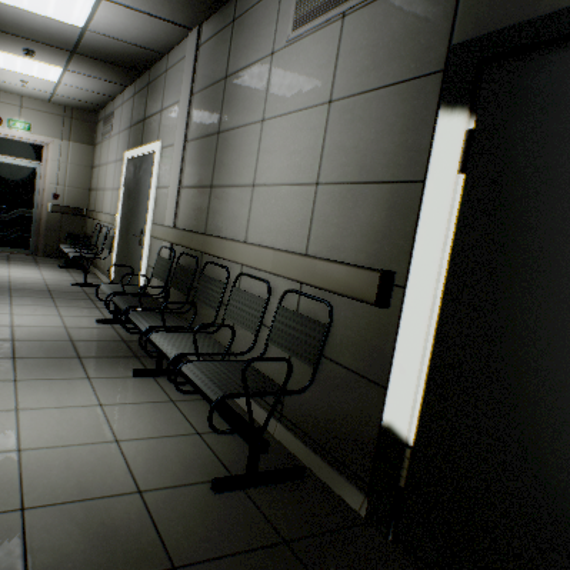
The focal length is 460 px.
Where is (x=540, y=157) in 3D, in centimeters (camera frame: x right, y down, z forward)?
(88, -45, 168)

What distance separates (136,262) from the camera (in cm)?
598

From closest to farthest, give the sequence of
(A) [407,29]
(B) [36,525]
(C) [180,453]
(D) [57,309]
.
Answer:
(B) [36,525] → (A) [407,29] → (C) [180,453] → (D) [57,309]

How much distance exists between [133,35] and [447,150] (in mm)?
4544

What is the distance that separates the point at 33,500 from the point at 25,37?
598cm

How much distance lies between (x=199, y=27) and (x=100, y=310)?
345cm

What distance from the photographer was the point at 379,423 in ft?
7.43

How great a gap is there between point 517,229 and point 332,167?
3.98 feet

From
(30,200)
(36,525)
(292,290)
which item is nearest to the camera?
(36,525)

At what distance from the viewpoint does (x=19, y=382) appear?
306 centimetres

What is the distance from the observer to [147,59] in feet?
19.1

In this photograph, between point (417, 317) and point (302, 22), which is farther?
point (302, 22)

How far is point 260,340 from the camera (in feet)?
10.6

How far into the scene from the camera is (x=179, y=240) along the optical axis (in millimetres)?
4629

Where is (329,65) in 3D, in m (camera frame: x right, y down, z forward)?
(0.26, -1.34, 2.78)

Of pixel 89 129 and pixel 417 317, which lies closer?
pixel 417 317

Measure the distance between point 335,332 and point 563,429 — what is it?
120 cm

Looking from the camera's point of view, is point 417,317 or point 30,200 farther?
point 30,200

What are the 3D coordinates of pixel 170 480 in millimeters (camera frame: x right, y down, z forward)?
(-579, 975, 2260)

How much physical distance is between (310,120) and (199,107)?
2.08 m

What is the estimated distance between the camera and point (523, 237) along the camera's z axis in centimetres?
172

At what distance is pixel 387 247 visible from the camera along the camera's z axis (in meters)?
2.29

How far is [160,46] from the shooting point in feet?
17.5
